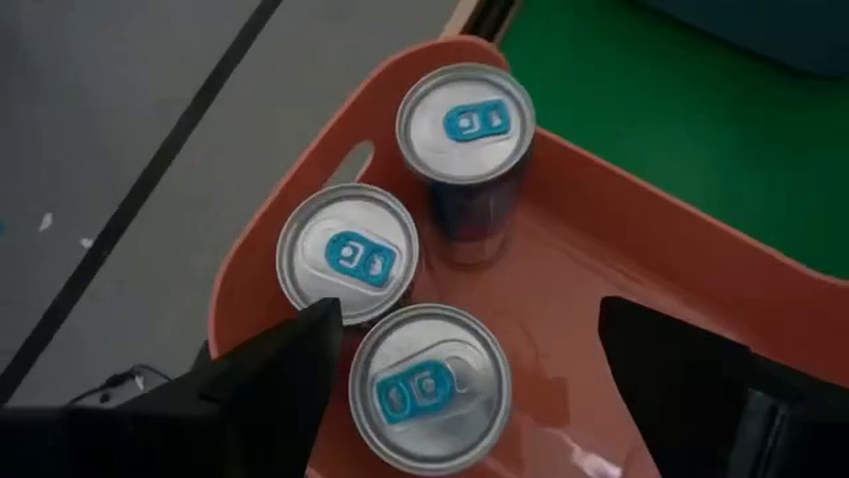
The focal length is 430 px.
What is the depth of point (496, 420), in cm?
13.1
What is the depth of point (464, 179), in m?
0.157
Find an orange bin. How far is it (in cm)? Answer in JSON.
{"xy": [608, 239], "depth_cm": 26.1}
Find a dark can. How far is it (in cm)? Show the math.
Pixel: (467, 124)
Edge pixels: (399, 146), (521, 176)
Span in the image = √((521 − 399)² + (176 − 146)²) = 126 px
Actual span ≈ 4.9 cm
Distance = focal length × actual span / span in the image = 430 × 4.9 / 126 = 16.7 cm
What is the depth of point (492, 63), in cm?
18.8
